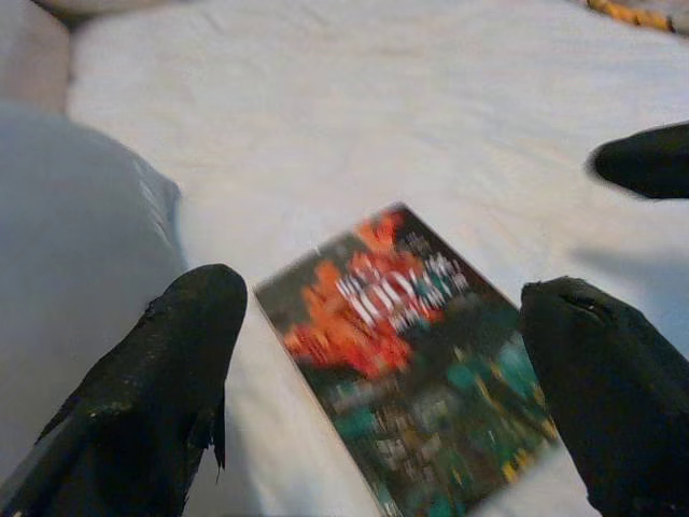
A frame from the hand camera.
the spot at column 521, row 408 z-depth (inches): 10.5
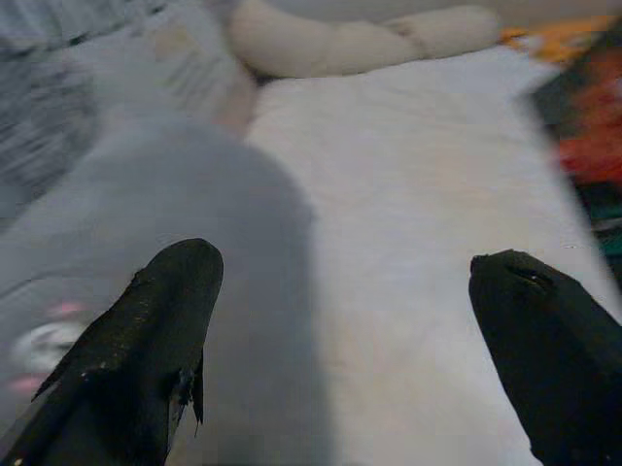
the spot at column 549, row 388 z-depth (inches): 2.8
